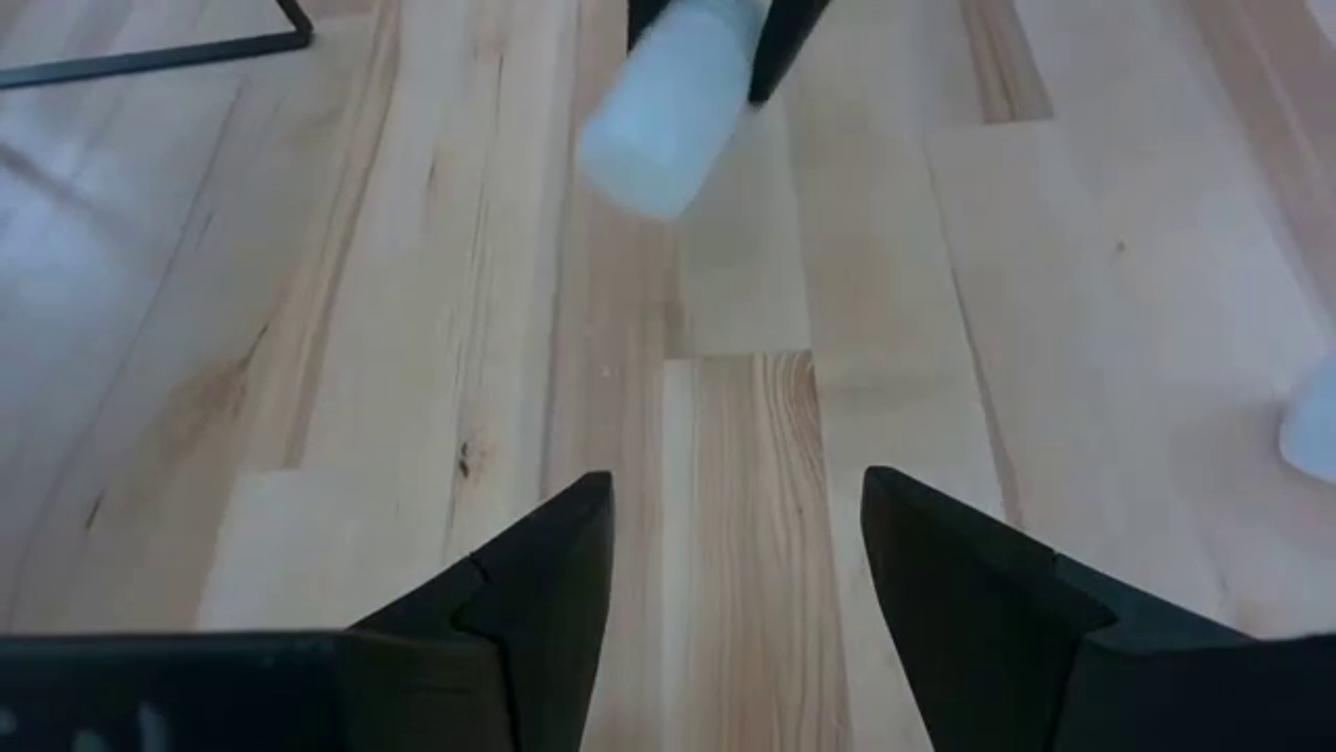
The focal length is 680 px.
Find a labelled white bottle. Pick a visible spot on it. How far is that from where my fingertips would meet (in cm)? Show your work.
Where the fingertips would meet: at (737, 502), depth ≈ 11.0 cm
Labelled white bottle: at (656, 134), depth ≈ 17.0 cm
Ahead = object depth - fingertip depth = 17.0 - 11.0 = 6.0 cm
Right of the fingertips ≈ -1.5 cm
Down from the fingertips ≈ -8.2 cm
Straight-line distance = √(ahead² + right² + down²) = √(6.0² + (-1.5)² + (-8.2)²) = 10.3 cm
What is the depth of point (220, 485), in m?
0.204
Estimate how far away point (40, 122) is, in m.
0.300
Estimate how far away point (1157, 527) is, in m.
0.163
